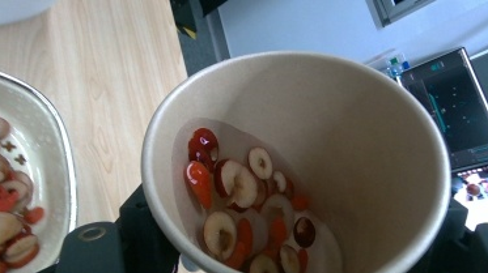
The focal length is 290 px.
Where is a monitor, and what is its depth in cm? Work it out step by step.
Pixel: (441, 81)
Opposite edges: (429, 60), (473, 163)
Size in the image = sqrt((473 - 429)**2 + (163 - 60)**2) = 112 px
Real size ~ 60.0 cm
Depth = focal length * real size / size in the image = 290 * 60.0 / 112 = 155.4 cm
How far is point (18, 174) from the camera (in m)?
0.184
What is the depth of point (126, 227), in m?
0.072
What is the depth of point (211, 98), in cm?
9.5
